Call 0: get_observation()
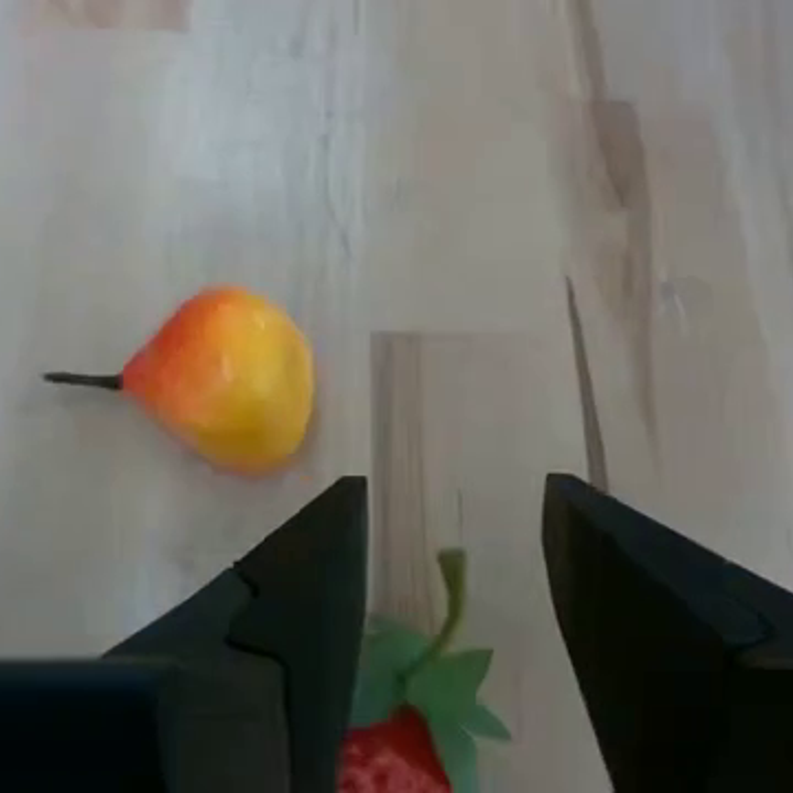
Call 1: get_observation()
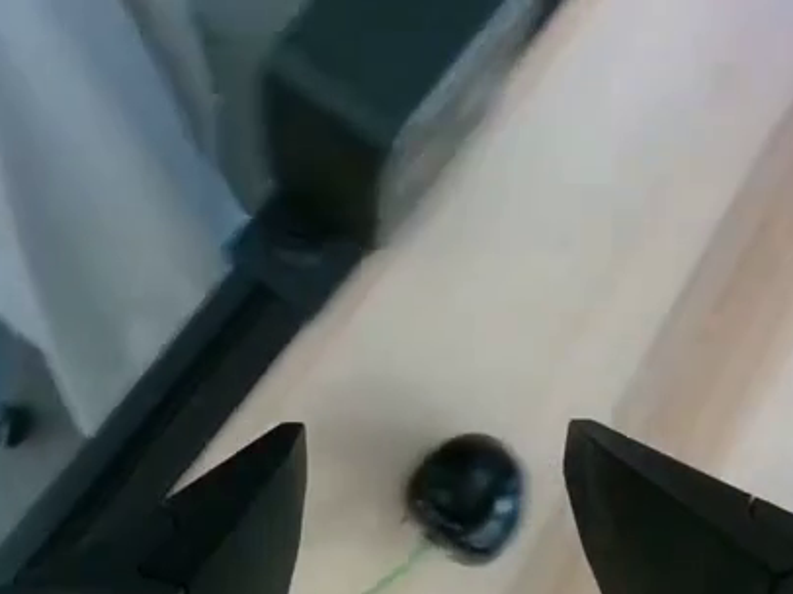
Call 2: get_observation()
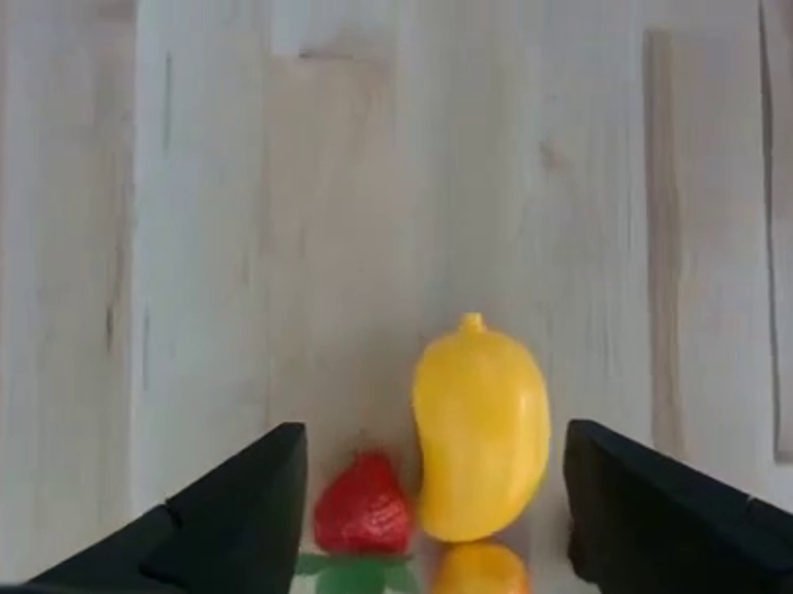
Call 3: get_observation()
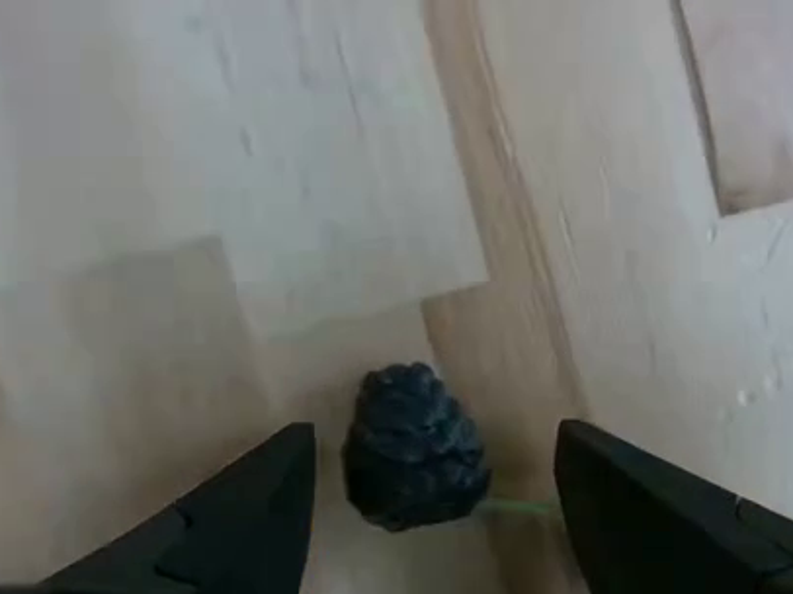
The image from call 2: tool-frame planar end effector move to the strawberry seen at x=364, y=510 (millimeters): 18 left; 57 down
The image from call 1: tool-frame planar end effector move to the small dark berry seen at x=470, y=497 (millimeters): 6 right; 20 down
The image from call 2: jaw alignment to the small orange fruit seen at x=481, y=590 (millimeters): 18 right; 82 down
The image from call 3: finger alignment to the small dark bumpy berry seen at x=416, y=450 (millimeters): 6 left; 6 up
